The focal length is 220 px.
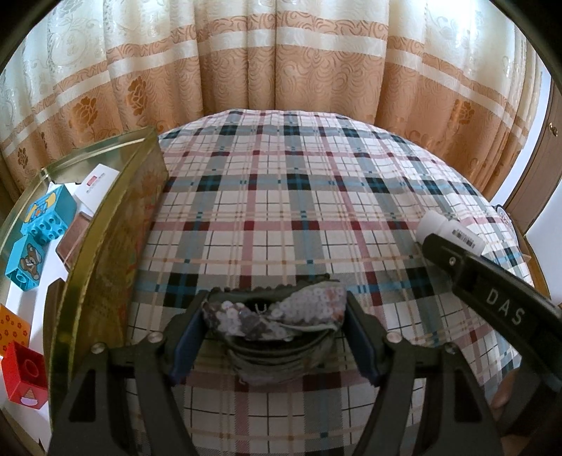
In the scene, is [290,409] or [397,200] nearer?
[290,409]

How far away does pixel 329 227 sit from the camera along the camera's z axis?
0.519ft

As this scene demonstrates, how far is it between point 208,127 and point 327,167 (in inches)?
6.67

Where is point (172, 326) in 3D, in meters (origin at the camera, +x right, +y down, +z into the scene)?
(-0.042, 0.036, 0.077)

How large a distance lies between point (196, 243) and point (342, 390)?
134mm

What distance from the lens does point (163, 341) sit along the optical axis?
0.223 ft

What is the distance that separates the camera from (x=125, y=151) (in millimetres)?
166

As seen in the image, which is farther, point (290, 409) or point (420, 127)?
point (420, 127)

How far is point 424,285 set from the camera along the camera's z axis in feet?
0.415

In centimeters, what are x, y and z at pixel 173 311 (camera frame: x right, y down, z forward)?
(-6.1, 4.3, 11.5)

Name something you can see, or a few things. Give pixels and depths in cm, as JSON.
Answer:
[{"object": "sequined shoe", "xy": [281, 315], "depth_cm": 8.6}]

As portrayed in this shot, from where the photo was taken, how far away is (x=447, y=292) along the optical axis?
0.121 metres

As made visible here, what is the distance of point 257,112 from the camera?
0.922 feet

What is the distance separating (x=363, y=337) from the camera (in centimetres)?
7.4

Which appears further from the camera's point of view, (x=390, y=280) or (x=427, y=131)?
(x=427, y=131)

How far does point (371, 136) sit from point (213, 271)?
266 mm

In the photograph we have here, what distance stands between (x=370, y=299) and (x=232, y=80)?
0.385 metres

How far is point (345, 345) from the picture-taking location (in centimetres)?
10.6
